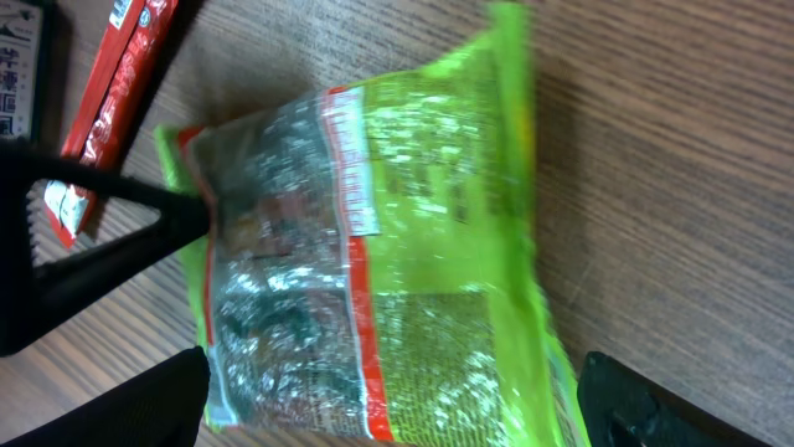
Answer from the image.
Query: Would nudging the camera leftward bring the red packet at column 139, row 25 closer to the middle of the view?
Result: yes
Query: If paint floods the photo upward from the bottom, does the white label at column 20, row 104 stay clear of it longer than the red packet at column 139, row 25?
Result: no
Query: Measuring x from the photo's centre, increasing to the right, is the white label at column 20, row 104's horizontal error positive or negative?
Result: negative
